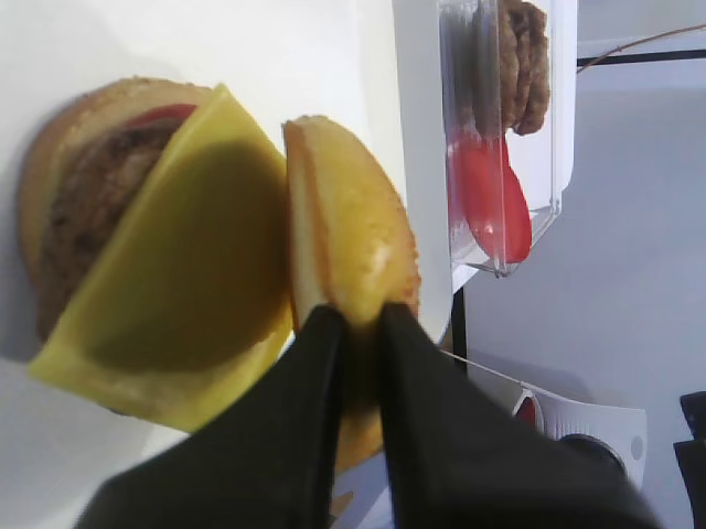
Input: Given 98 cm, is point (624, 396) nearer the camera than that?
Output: no
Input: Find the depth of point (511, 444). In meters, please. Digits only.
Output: 0.065
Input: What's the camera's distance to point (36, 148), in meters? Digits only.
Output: 0.157
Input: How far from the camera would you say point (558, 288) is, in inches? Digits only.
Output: 68.8
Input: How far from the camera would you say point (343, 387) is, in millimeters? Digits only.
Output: 107
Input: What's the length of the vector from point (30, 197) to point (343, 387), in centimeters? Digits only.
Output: 10.9
